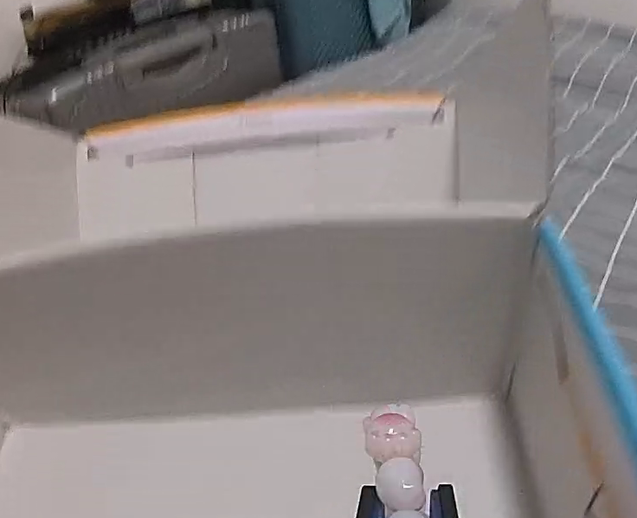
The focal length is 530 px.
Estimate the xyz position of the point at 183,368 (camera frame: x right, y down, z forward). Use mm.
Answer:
(-73, 55, 274)

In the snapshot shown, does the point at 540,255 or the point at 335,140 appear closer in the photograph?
the point at 540,255

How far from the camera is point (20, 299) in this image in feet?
0.813

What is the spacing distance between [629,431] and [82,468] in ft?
0.933

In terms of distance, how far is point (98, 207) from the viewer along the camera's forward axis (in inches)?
18.39

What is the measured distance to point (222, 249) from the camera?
0.234 m

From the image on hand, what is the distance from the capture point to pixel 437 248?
229mm

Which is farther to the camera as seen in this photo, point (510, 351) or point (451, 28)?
point (451, 28)

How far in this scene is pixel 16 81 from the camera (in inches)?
27.63

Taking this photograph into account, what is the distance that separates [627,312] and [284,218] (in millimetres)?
260

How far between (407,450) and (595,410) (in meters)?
0.082

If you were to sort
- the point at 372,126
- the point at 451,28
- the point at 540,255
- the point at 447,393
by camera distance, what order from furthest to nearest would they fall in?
the point at 451,28 > the point at 372,126 > the point at 447,393 > the point at 540,255

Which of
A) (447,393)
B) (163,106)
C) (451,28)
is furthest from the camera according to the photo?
(451,28)

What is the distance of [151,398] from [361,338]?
0.127 m

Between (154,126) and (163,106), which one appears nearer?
(154,126)

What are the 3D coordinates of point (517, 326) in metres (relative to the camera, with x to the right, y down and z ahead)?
(0.098, 0.032, 0.249)

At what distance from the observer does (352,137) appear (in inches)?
17.73

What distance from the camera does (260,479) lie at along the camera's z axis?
10.14 inches

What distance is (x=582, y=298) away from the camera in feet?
0.566

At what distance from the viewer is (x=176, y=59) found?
0.773 meters

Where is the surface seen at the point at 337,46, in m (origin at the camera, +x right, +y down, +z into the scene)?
(0.022, -0.419, 0.991)

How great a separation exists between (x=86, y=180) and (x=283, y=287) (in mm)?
316

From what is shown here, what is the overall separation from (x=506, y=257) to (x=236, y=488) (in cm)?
17.6
